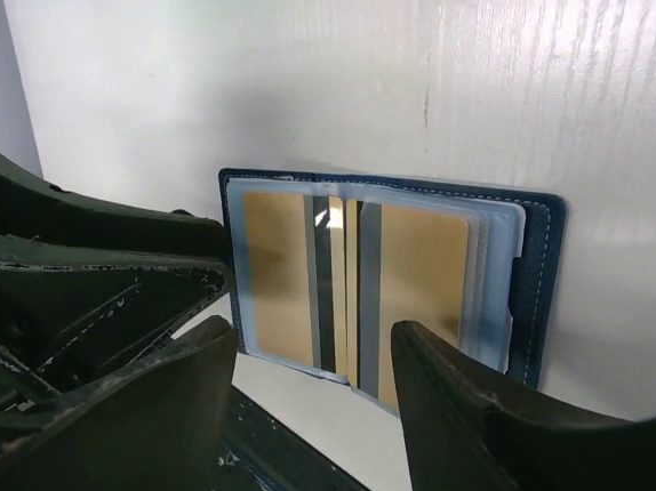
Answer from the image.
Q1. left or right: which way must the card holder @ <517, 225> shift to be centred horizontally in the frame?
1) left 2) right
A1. 1

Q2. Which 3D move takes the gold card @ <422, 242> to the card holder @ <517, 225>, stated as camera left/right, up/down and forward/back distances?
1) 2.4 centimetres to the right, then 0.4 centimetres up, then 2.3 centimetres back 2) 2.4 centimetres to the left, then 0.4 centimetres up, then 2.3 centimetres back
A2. 1

